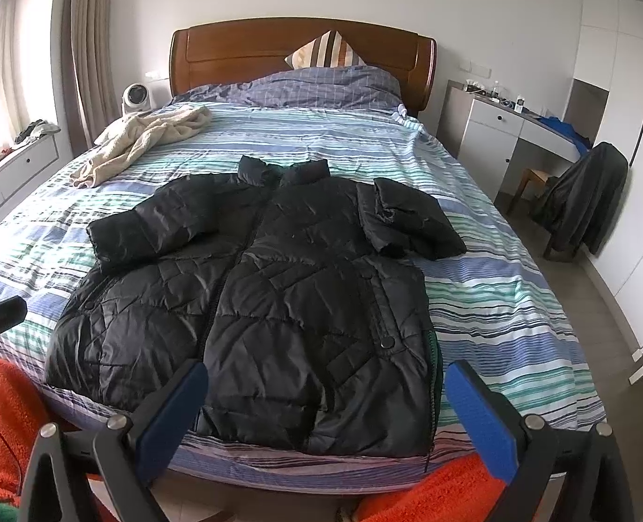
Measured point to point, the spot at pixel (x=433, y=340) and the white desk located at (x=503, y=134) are 1.754 meters apart.
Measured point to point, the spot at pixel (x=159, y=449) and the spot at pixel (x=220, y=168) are 0.739 meters apart.
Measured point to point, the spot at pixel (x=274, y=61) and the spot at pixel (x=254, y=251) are 1.656 meters apart.
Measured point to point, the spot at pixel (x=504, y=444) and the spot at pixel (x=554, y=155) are 2.468 meters apart.
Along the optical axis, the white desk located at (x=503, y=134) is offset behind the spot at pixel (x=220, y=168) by 0.704 meters.
